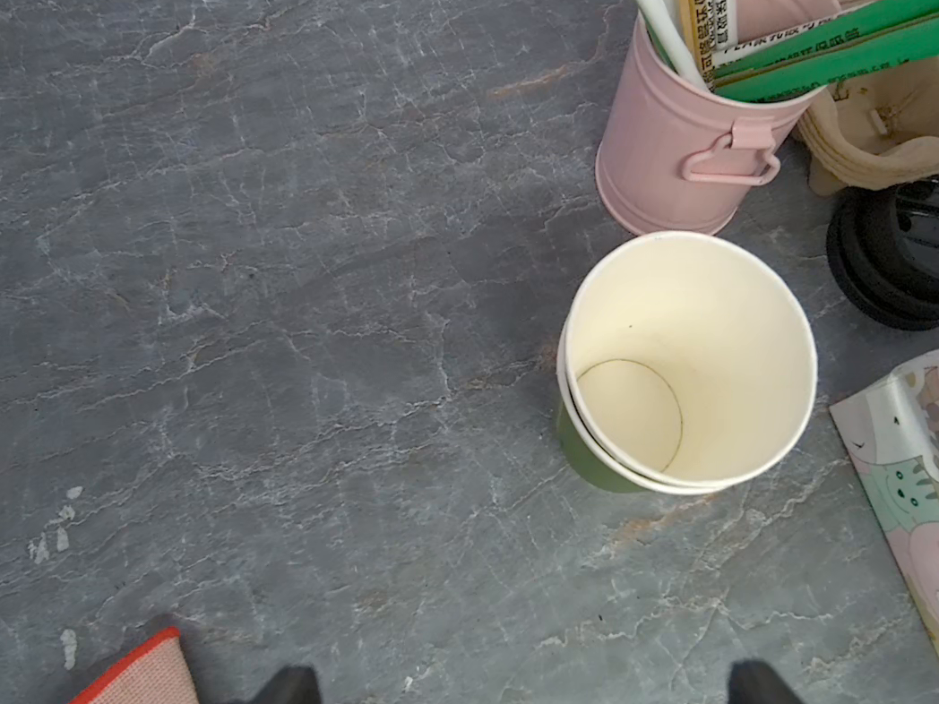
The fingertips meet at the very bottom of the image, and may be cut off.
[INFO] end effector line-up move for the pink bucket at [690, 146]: right 8.6 cm, up 4.4 cm
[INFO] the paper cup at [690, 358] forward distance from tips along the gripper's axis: 19.5 cm
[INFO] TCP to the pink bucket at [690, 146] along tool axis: 23.6 cm
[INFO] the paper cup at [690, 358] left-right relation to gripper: right
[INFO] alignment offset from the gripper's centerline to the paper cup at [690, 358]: right 8.6 cm, down 4.1 cm
